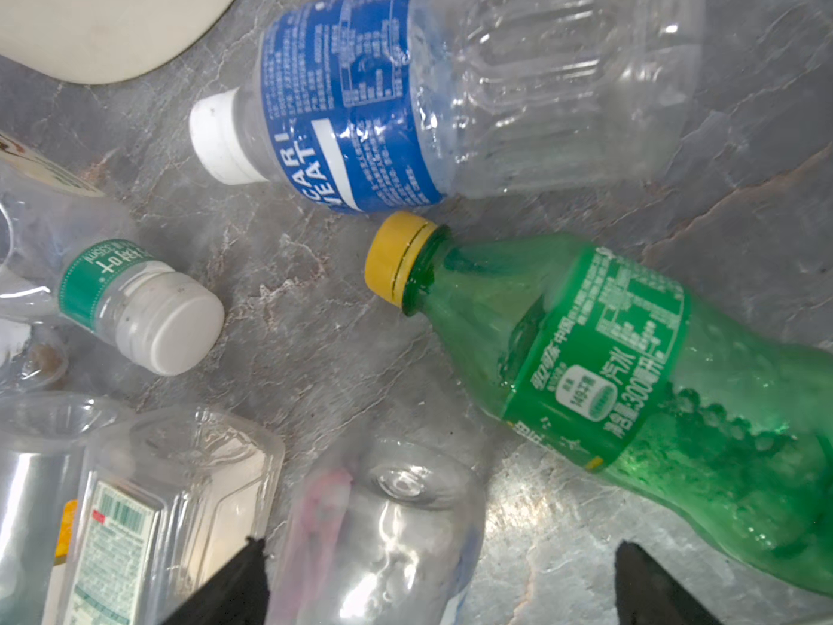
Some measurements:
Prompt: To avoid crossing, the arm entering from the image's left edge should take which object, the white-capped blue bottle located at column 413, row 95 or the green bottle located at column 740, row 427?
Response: the white-capped blue bottle

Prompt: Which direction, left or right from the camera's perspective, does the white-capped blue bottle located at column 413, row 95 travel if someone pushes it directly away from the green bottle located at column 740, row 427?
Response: left

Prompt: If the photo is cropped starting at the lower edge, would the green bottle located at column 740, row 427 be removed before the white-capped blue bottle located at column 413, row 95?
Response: yes

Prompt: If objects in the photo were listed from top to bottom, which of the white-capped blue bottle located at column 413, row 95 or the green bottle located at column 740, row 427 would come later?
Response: the green bottle

